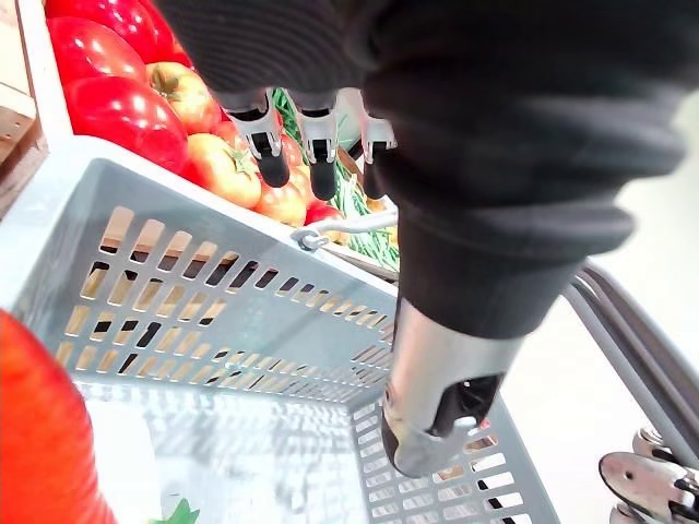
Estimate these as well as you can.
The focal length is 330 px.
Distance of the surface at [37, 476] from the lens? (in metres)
0.070 m
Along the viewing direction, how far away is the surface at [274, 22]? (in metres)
0.063 m
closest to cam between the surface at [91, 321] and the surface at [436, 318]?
the surface at [436, 318]
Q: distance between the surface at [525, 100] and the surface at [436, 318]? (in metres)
0.041 m
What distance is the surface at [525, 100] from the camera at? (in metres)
0.043 m
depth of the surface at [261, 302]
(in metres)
0.231 m
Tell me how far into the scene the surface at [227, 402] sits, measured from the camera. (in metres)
0.295 m
